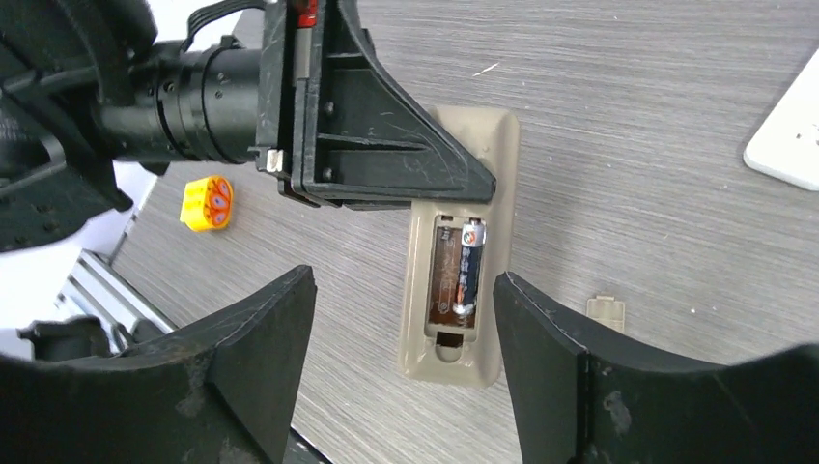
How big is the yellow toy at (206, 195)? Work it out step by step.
Actual size: about 6.2 cm
Opposite edges: (203, 230), (209, 176)
Size in the image = sqrt((209 - 203)^2 + (230 - 176)^2) = 54 px
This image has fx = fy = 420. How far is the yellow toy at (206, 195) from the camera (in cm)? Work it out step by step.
Depth = focal length * actual size / size in the image = 420 * 6.2 / 54 = 48.2 cm
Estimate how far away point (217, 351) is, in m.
0.077
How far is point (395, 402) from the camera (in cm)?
33.9
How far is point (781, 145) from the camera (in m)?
0.252
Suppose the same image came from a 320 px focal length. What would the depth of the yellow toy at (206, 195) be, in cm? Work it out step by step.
Depth = focal length * actual size / size in the image = 320 * 6.2 / 54 = 36.7 cm
